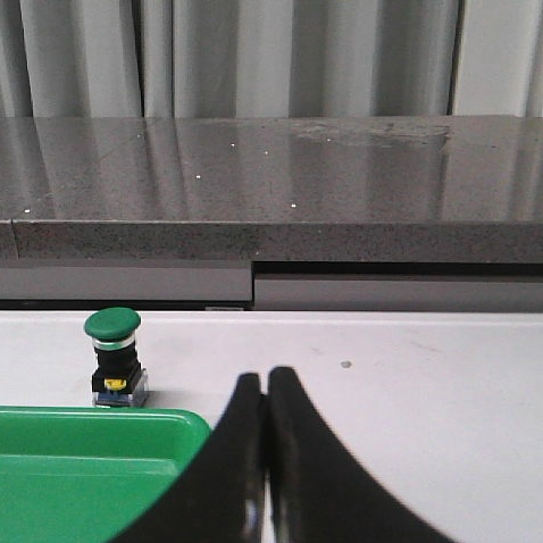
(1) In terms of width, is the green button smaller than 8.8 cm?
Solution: Yes.
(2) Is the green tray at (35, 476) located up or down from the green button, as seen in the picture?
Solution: Down.
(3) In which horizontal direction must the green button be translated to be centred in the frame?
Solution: Right.
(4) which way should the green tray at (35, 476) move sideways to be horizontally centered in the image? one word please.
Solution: Right.
